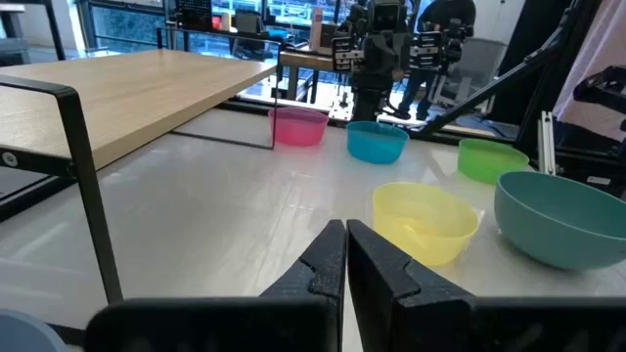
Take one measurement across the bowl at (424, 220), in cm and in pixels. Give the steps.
Actual span ≈ 12.6 cm
Opposite edges: (377, 188), (464, 246)
Apparent span = sqrt((464 - 377)^2 + (246 - 188)^2) = 105 px
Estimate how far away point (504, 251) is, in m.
0.408
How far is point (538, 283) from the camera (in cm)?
36.0
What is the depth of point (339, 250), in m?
0.080
